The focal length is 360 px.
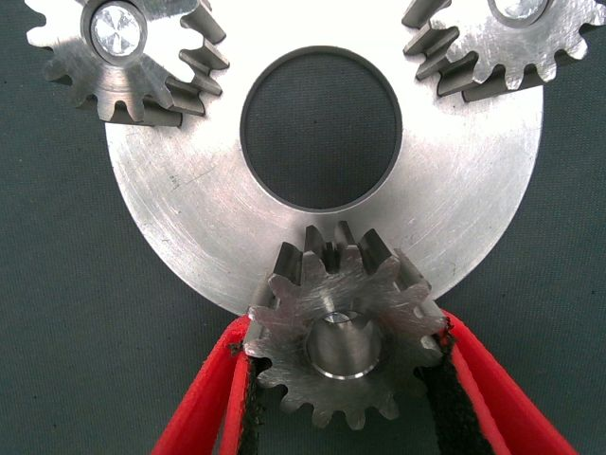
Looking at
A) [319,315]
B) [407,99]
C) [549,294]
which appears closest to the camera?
[319,315]

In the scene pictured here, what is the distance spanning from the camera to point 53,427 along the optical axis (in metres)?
0.154

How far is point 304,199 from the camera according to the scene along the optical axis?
0.127m

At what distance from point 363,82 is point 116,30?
7.1 centimetres

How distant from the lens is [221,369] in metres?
0.073

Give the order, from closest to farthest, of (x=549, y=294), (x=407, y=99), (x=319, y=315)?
(x=319, y=315) → (x=407, y=99) → (x=549, y=294)

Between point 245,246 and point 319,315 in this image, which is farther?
point 245,246

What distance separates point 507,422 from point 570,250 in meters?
0.092

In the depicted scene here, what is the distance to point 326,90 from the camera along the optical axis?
11.8 centimetres

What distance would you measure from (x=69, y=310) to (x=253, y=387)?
0.109 metres

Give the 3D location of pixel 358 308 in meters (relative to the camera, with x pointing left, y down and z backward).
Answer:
(-0.010, 0.017, -0.071)

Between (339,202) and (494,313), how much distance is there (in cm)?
7.3

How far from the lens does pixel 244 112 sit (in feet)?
0.386

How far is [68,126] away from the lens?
0.125 meters

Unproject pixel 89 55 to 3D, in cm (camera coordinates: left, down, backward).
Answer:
(5.2, -3.9, -8.5)

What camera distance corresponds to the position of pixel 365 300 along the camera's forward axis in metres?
0.071

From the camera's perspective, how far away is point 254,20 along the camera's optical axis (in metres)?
0.107

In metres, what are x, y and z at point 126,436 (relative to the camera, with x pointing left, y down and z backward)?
(0.078, 0.091, -0.154)

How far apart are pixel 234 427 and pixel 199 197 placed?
78 millimetres

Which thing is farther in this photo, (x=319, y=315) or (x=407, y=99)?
(x=407, y=99)

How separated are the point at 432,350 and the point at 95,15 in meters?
0.107

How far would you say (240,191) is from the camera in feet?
0.395
